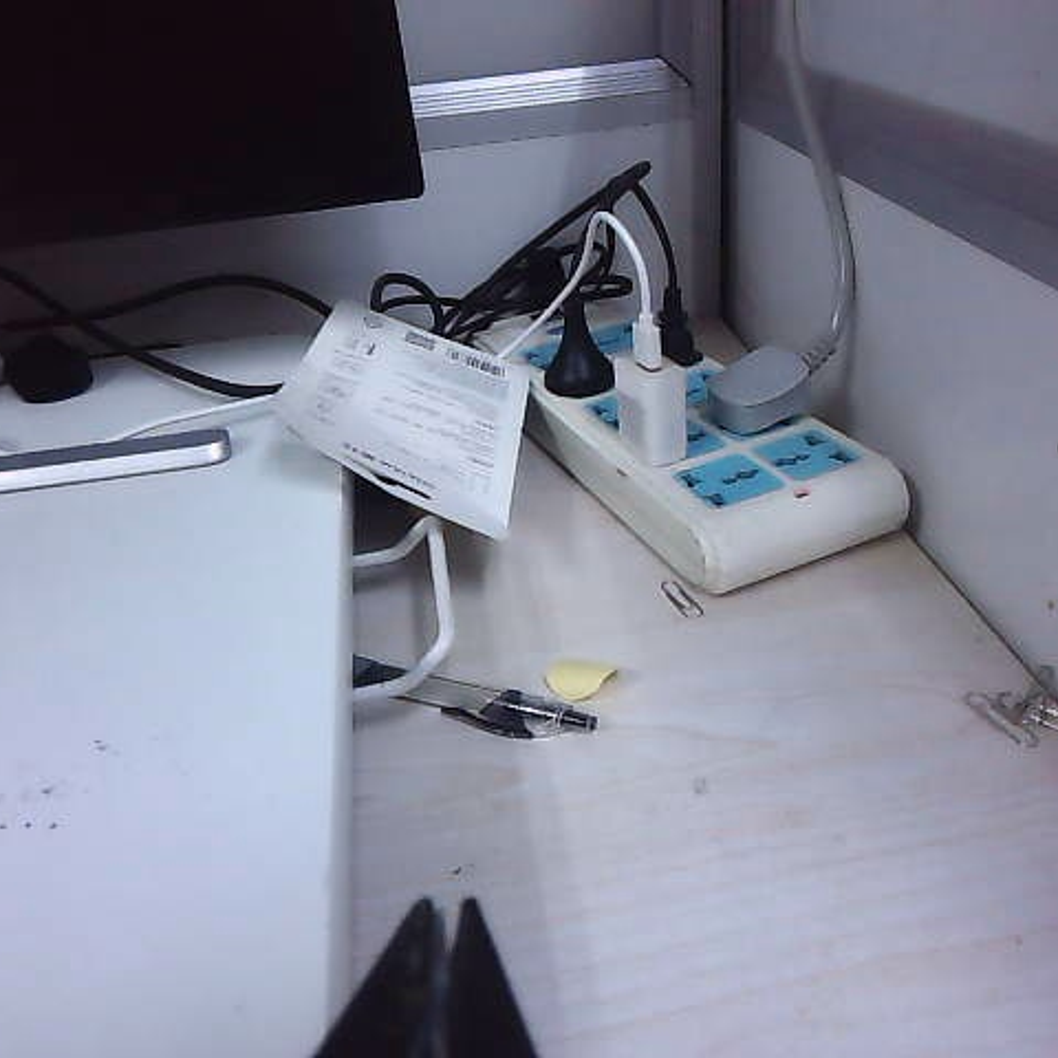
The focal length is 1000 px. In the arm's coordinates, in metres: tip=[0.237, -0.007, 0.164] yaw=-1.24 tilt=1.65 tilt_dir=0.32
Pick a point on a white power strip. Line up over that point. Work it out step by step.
White power strip: at (728, 463)
Spot straight below the gripper: below the image
Offset right in the image ≈ 0.076 m
Offset up in the image ≈ 0.350 m
Image right, in the arm's axes = (cos(yaw), sin(yaw)) = (cos(-1.24), sin(-1.24)) = (0.325, -0.946)
Image up, in the arm's axes = (-sin(yaw), cos(yaw)) = (0.946, 0.325)
Move = offset right × image right + offset up × image up = 0.076 × (0.325, -0.946) + 0.350 × (0.946, 0.325) = (0.356, 0.042) m
New position = tip + move = (0.237, -0.007) + (0.356, 0.042) = (0.593, 0.035) m
Distance to move = √(0.356² + 0.042²) = 0.358 m
Lined up before the move (within 0.02 m)? 0.358 ≥ 0.02, so no
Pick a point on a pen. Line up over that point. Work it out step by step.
Pen: at (483, 704)
Spot straight below the gripper: below the image
Offset right in the image ≈ -0.035 m
Offset up in the image ≈ 0.244 m
Image right, in the arm's axes = (cos(yaw), sin(yaw)) = (cos(-1.24), sin(-1.24)) = (0.325, -0.946)
Image up, in the arm's axes = (-sin(yaw), cos(yaw)) = (0.946, 0.325)
Move = offset right × image right + offset up × image up = -0.035 × (0.325, -0.946) + 0.244 × (0.946, 0.325) = (0.219, 0.112) m
New position = tip + move = (0.237, -0.007) + (0.219, 0.112) = (0.456, 0.105) m
Distance to move = √(0.219² + 0.112²) = 0.246 m
Lined up before the move (within 0.02 m)? 0.246 ≥ 0.02, so no
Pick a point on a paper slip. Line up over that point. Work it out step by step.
Paper slip: at (408, 406)
Spot straight below the gripper: below the image
Offset right in the image ≈ -0.062 m
Offset up in the image ≈ 0.340 m
Image right, in the arm's axes = (cos(yaw), sin(yaw)) = (cos(-1.24), sin(-1.24)) = (0.325, -0.946)
Image up, in the arm's axes = (-sin(yaw), cos(yaw)) = (0.946, 0.325)
Move = offset right × image right + offset up × image up = -0.062 × (0.325, -0.946) + 0.340 × (0.946, 0.325) = (0.301, 0.169) m
New position = tip + move = (0.237, -0.007) + (0.301, 0.169) = (0.538, 0.162) m
Distance to move = √(0.301² + 0.169²) = 0.345 m
Lined up before the move (within 0.02 m)? 0.345 ≥ 0.02, so no
